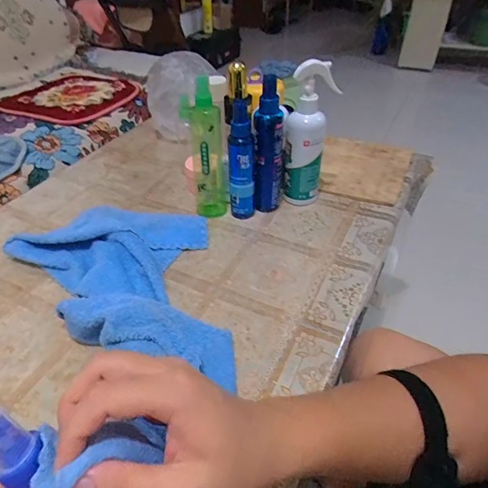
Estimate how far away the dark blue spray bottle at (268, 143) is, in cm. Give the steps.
Opposite edges: (268, 74), (268, 212)
Physical size ~ 19.8 cm
Apparent size = 212 - 74 = 138 px
Focal length ~ 380 px
Distance = focal length * physical size / apparent size = 380 * 19.8 / 138 = 54.5 cm
